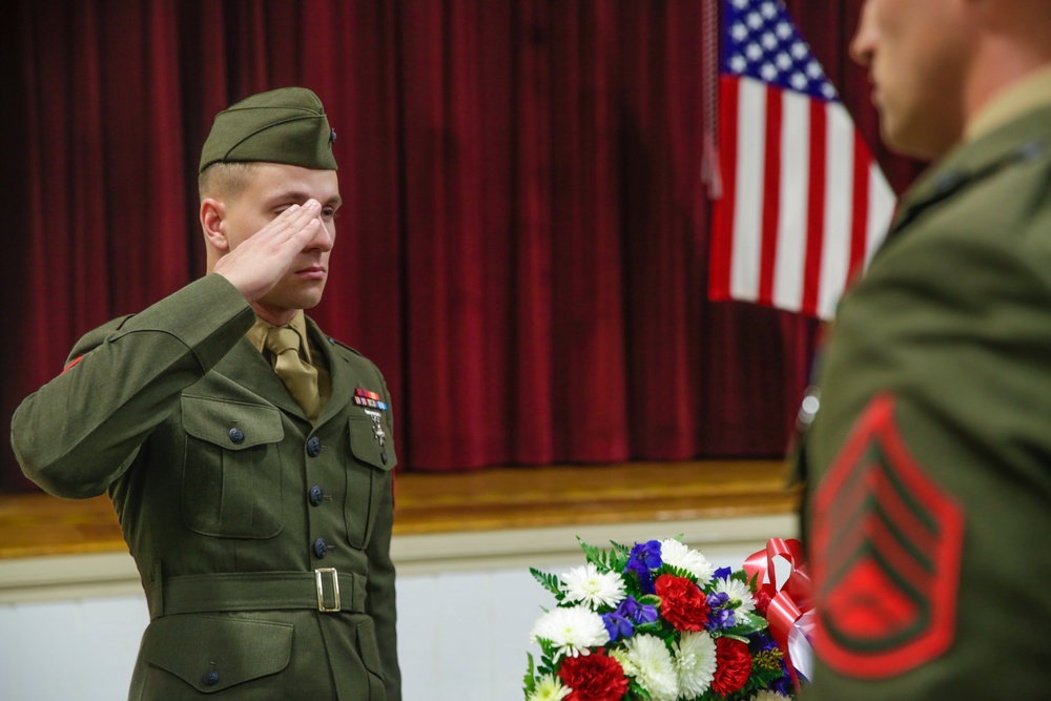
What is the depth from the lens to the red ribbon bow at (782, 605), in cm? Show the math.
Edges: (767, 541), (811, 678)
Actual span across the view ≈ 18.0 cm
Span in the image = √((811 − 767)² + (678 − 541)²) = 144 px
Focal length ≈ 3320 px
Distance from the camera = focal length × actual span / span in the image = 3320 × 18.0 / 144 = 415.0 cm
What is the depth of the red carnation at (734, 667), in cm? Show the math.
Edges: (731, 638), (724, 698)
Actual span across the view ≈ 7.6 cm
Span in the image = √((731 − 724)² + (698 − 638)²) = 60 px
Distance from the camera = focal length × actual span / span in the image = 3320 × 7.6 / 60 = 420.5 cm
